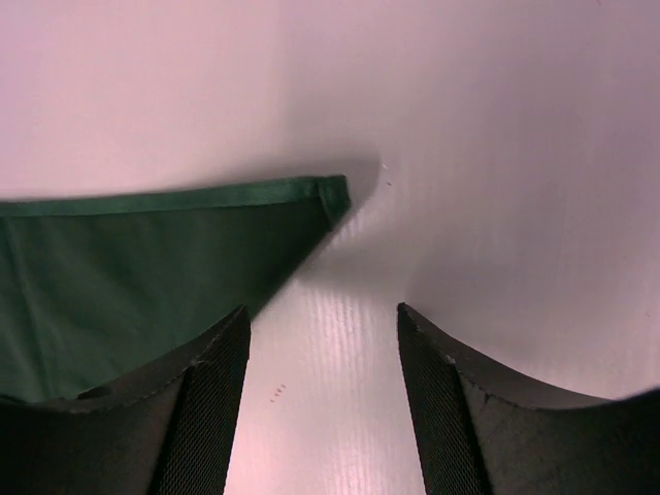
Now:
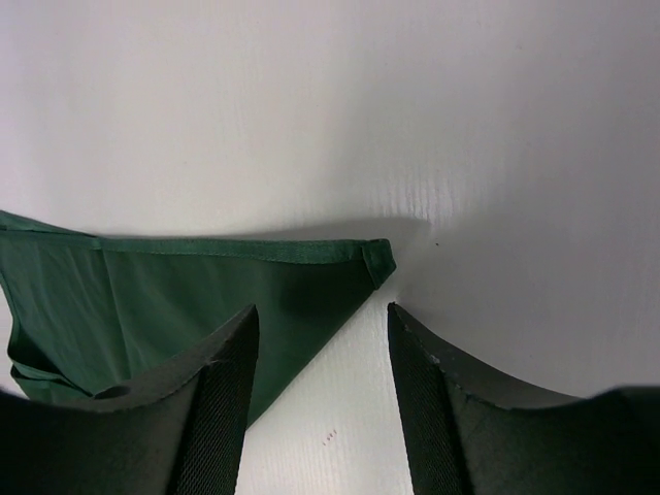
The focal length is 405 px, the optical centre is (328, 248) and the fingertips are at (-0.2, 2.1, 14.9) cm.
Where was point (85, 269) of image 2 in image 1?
out of view
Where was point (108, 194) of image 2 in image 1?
[14, 151]
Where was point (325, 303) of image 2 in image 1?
[276, 248]
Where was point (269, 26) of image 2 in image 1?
out of view
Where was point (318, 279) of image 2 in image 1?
[269, 222]
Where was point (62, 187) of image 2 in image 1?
out of view
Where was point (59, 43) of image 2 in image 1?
out of view
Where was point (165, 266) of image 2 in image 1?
[86, 229]
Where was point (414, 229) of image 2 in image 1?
[370, 163]
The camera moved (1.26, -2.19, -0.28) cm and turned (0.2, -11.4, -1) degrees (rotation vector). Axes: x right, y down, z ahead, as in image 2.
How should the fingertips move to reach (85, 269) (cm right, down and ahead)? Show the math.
In image 1: out of view, so can't triangulate
Depth ≈ 29.5 cm
Right of the camera ≈ -17.9 cm
Down from the camera ≈ 1.6 cm
Offset = (right, down, depth) - fingertips = (-17.9, 1.6, 29.5) - (-0.2, 2.1, 14.9) = (-17.7, -0.5, 14.6) cm
Is that point where the fingertips would close? no
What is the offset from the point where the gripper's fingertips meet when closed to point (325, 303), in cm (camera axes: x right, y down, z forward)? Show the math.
In image 1: (276, 248)
Lens distortion: small
Without the rotation = (276, 248) rotated by (-0.2, 11.4, 1) degrees = (357, 249)
Disparity in y = 249 - 303 = -54 px
Pixels from centre = 249 - 248 = 1 px
Depth = (focal length × move down - pixels from centre × move ahead) / disparity = (405 × (-2.19) - 1 × (-0.28)) / (-54) = (-886.95 - (-0.28)) / (-54) = -886.67 / (-54) = 16.4 cm
Right of the camera = (x - centre x) × depth / focal length = (325 - 328) × 16.4 / 405 = -0.1 cm
Down from the camera = (y - centre y) × depth / focal length = (303 - 248) × 16.4 / 405 = 2.2 cm
Offset = (right, down, depth) - fingertips = (-0.1, 2.2, 16.4) - (-0.2, 2.1, 14.9) = (0.1, 0.1, 1.5) cm
Is that point where the fingertips would close? maybe
